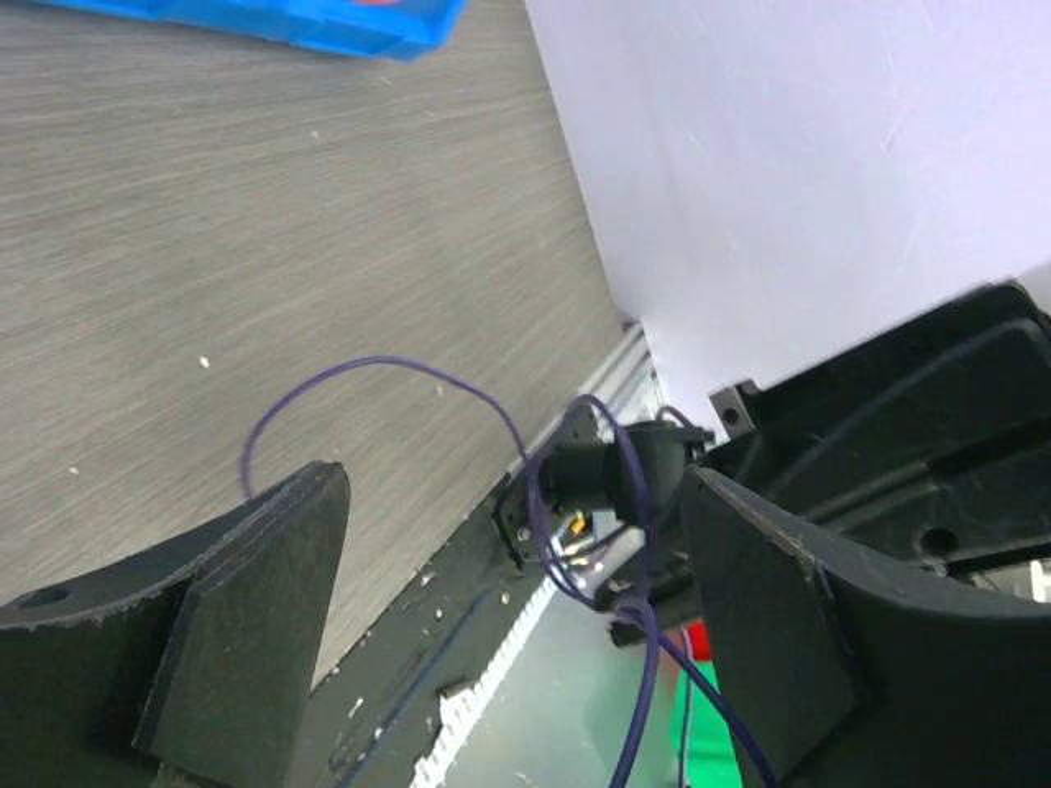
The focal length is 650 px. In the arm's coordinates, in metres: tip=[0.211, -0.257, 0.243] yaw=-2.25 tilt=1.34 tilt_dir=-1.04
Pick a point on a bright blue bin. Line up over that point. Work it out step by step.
Bright blue bin: pixel (403, 32)
Going straight down, the gripper lands at: (66, 521)
Gap right in the image ≈ 0.113 m
Gap up in the image ≈ 0.314 m
Image right, in the arm's axes = (cos(yaw), sin(yaw)) = (cos(-2.25), sin(-2.25)) = (-0.628, -0.778)
Image up, in the arm's axes = (-sin(yaw), cos(yaw)) = (0.778, -0.628)
Move = gap right × image right + gap up × image up = 0.113 × (-0.628, -0.778) + 0.314 × (0.778, -0.628) = (0.173, -0.285) m
Target = tip + move = (0.211, -0.257) + (0.173, -0.285) = (0.384, -0.542) m
Distance to move = √(0.173² + (-0.285)²) = 0.333 m
Lined up before the move (within 0.02 m)? 0.333 ≥ 0.02, so no
